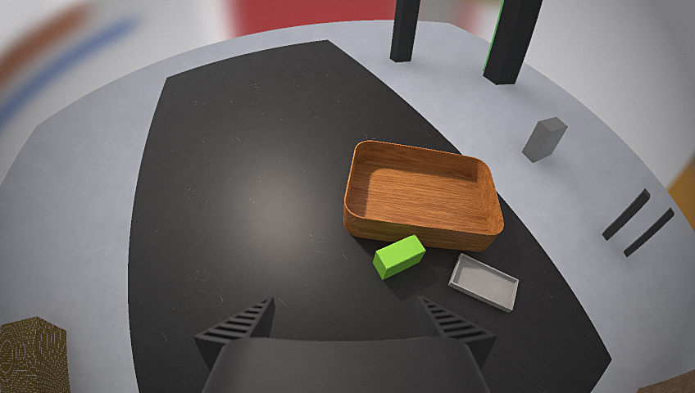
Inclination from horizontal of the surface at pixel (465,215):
0 degrees
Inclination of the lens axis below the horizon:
50 degrees
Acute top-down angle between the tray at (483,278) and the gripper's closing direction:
31 degrees
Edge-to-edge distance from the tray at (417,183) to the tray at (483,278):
1 centimeter
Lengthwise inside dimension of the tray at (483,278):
9 centimeters
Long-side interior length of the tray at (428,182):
22 centimeters
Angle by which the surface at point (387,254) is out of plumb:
90 degrees
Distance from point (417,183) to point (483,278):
18 centimeters
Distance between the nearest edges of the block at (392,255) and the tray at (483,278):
5 centimeters
